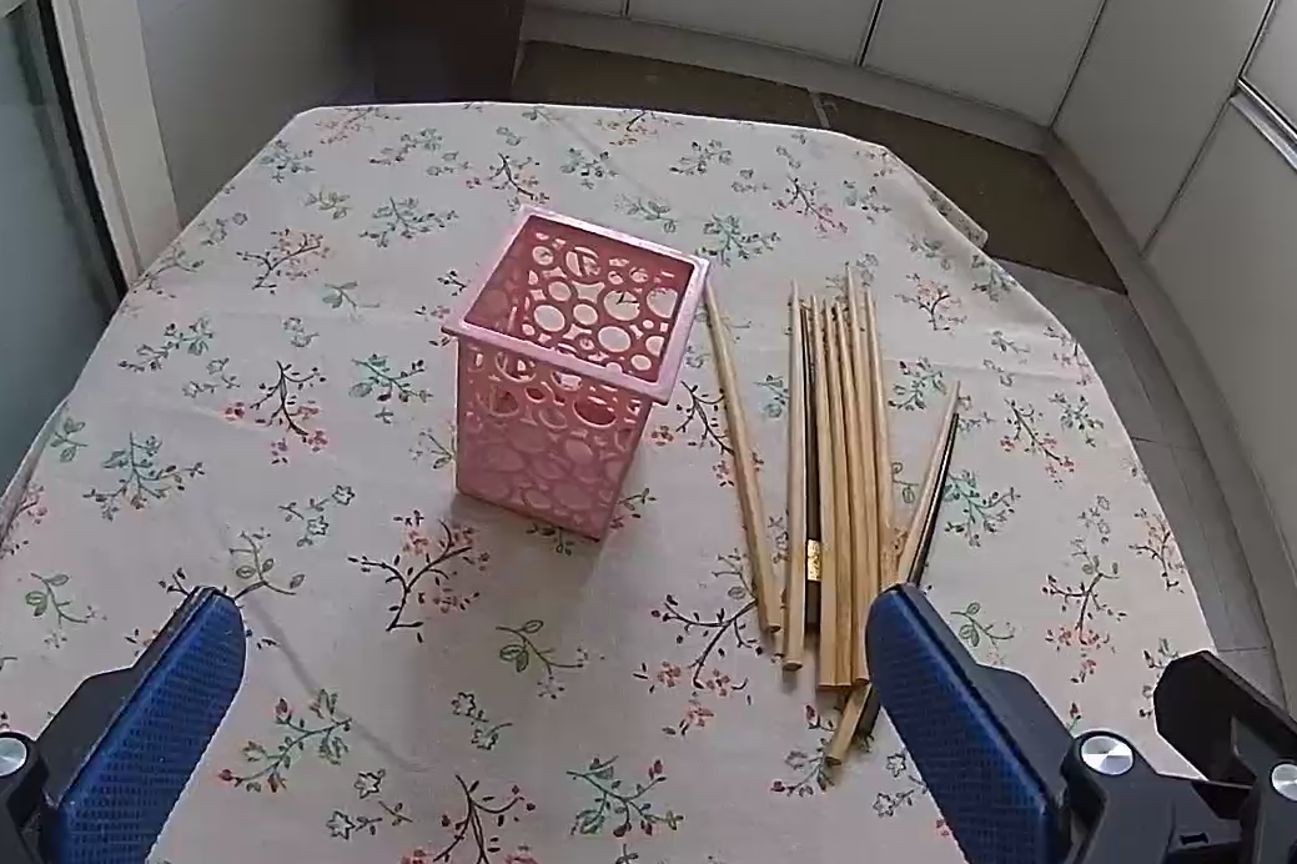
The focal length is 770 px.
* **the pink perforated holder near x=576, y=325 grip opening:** 7.1 centimeters
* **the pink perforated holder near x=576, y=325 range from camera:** 32.7 centimeters
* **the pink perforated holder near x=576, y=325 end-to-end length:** 11.7 centimeters
